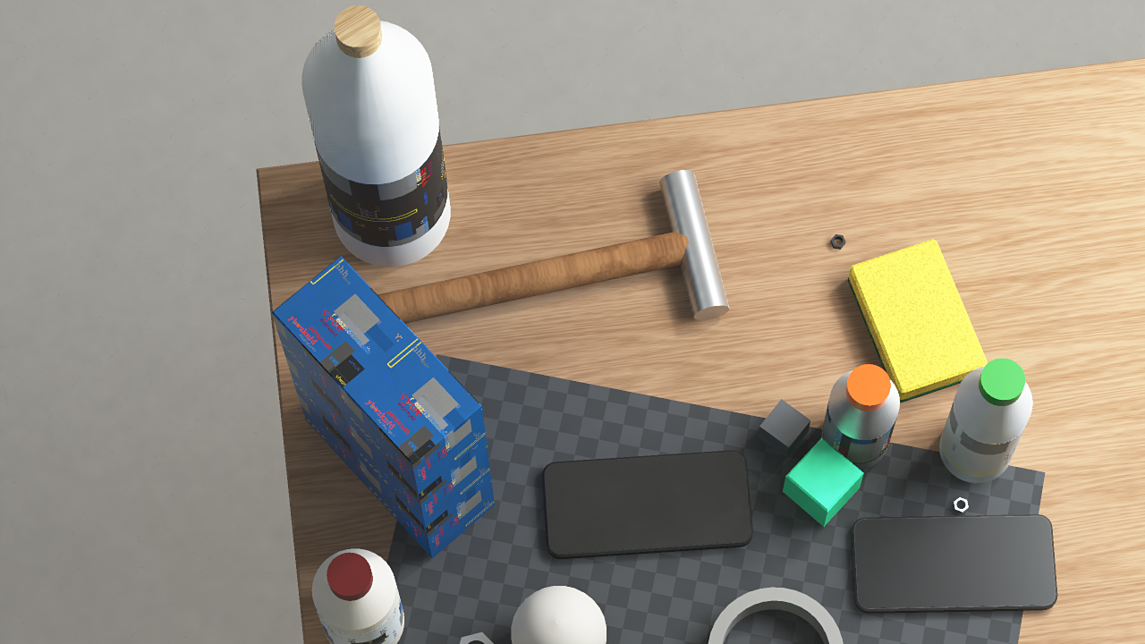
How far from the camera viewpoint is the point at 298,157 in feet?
10.37

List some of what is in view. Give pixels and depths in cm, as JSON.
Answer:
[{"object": "sponge", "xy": [916, 319], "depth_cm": 206.1}, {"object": "bottle", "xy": [861, 415], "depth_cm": 195.9}]

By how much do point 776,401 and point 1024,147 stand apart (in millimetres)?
278

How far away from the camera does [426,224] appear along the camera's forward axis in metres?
2.06

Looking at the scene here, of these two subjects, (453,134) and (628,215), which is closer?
(628,215)

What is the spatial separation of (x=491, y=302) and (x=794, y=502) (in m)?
0.27

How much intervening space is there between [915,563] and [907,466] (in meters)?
0.08

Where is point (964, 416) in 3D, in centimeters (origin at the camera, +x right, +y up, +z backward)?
(26.9, -6.5, -194.6)

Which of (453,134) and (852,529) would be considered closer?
(852,529)

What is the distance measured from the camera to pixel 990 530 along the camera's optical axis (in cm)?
202.2

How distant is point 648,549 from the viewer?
2020 millimetres

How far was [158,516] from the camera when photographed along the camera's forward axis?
3017 millimetres

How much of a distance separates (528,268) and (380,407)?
27.9 cm

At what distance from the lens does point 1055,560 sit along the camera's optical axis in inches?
79.63

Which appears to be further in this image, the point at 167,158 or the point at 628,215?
the point at 167,158

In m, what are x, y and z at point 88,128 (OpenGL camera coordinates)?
(-0.542, 0.217, -3.176)

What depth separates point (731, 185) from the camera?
2.13m

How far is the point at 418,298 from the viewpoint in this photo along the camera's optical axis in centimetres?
207.1
